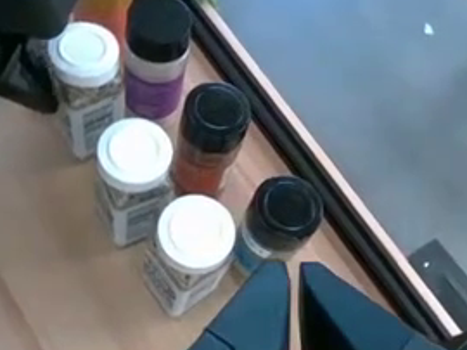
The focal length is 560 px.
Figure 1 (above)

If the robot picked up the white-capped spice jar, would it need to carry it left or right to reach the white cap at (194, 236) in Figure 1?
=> right
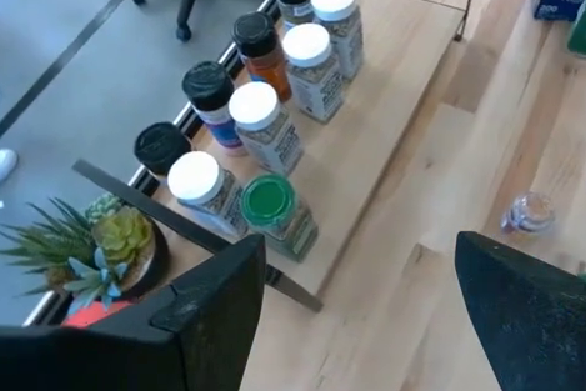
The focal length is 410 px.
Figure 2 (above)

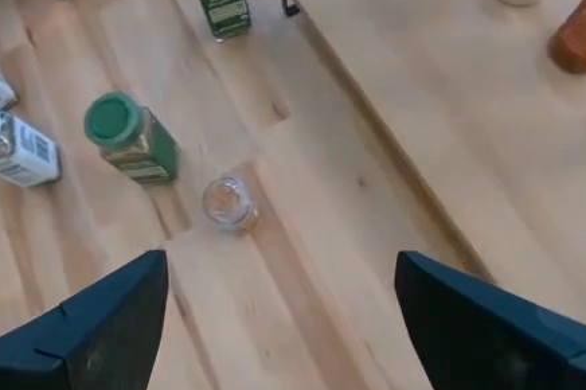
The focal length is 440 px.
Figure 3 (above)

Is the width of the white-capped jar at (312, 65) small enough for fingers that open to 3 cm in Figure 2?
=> no
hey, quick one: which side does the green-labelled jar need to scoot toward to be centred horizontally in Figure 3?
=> right
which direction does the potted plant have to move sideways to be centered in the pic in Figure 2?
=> right
